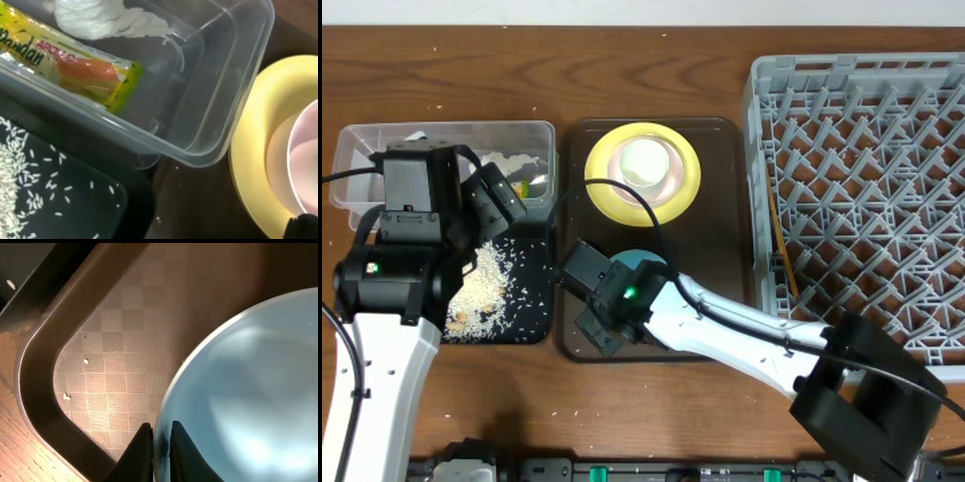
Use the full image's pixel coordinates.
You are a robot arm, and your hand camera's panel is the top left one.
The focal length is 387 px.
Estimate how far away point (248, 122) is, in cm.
34.8
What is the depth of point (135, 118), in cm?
32.7
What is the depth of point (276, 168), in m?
0.325
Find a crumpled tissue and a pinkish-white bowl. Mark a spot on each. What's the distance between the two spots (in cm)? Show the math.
Crumpled tissue: at (101, 11), depth ≈ 30.4 cm
Pinkish-white bowl: at (316, 159), depth ≈ 30.1 cm
Gap across the image ≈ 20.5 cm
Depth gap = 30.4 - 30.1 = 0.3 cm
Distance = √(gap across the image² + depth gap²) = √(20.5² + 0.3²) = 20.5 cm
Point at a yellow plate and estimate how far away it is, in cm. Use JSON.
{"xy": [262, 148], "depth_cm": 34.9}
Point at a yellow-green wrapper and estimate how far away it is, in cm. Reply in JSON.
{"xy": [54, 52], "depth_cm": 30.8}
